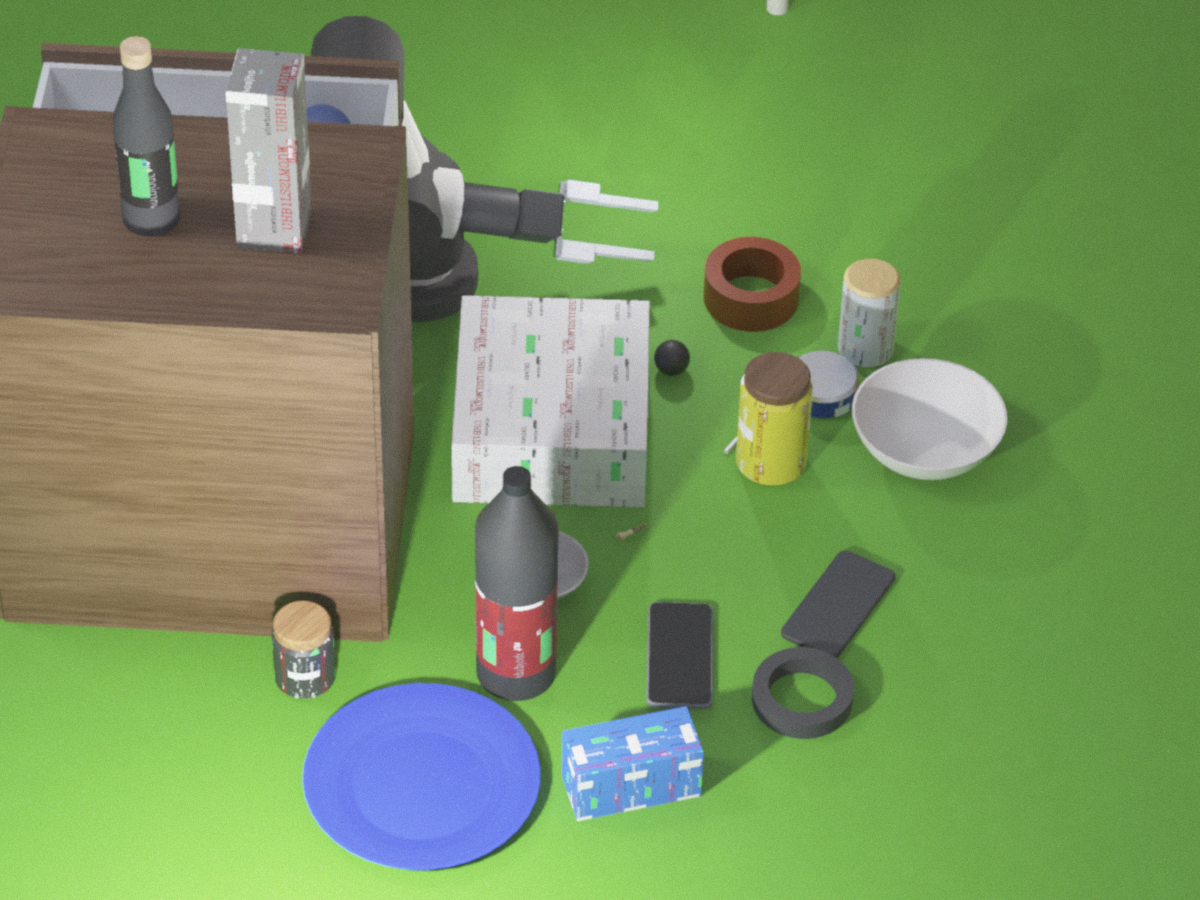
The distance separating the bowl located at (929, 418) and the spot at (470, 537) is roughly 1.9 feet.
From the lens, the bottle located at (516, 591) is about 12.8 feet away.
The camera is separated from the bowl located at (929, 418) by 14.2 feet.
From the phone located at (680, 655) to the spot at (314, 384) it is 1.8 feet.
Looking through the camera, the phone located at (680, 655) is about 13.4 feet away.
